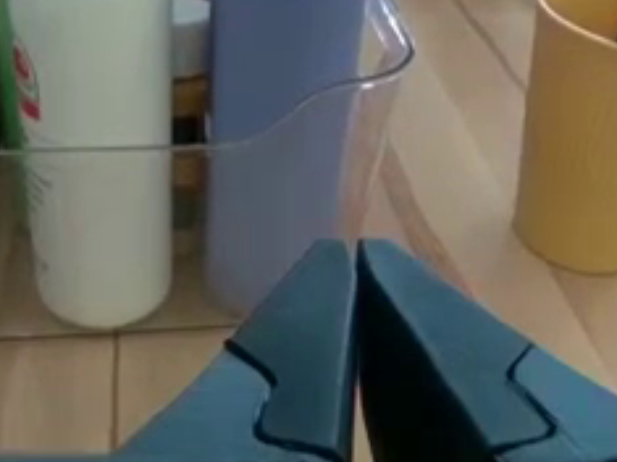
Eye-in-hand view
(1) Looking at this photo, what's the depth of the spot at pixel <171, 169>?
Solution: About 26.7 centimeters.
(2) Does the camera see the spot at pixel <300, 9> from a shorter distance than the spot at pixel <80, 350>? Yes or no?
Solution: Yes.
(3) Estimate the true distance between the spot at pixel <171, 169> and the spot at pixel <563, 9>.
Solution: About 17.5 centimeters.
